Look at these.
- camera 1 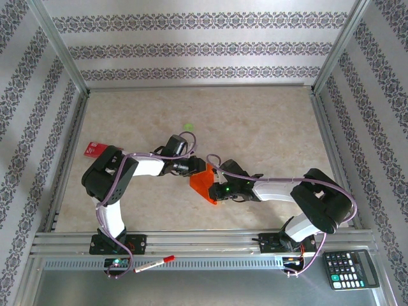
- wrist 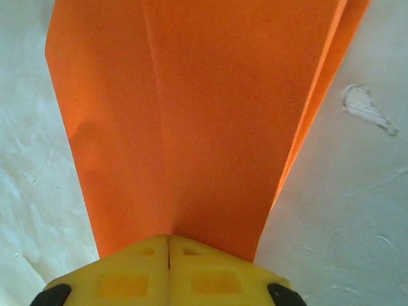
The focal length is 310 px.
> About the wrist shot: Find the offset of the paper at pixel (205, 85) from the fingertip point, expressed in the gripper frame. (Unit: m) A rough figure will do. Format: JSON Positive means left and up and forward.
{"left_m": -0.01, "up_m": 0.05, "forward_m": 0.01}
